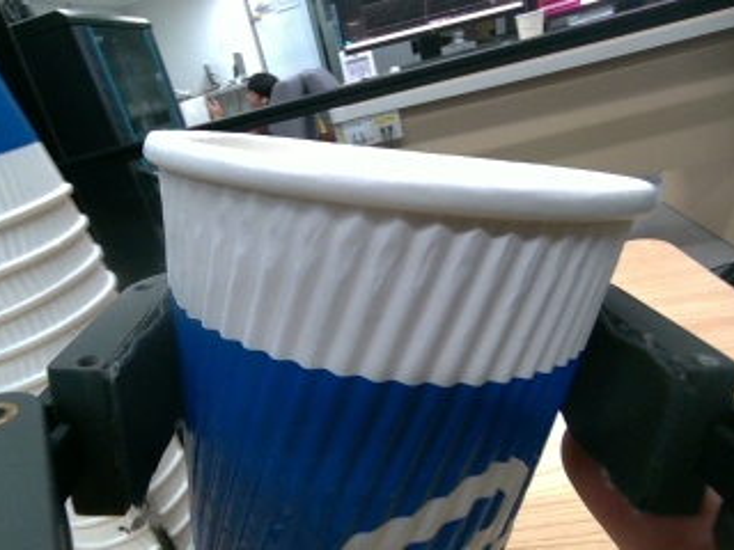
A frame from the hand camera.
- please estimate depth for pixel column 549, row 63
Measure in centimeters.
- approximately 141.3 centimeters
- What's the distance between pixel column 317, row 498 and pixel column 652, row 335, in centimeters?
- approximately 5.3 centimeters
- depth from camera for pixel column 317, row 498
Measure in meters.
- approximately 0.065 meters
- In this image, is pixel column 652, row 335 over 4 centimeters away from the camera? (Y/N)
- Y
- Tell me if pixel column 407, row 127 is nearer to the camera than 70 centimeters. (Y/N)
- N
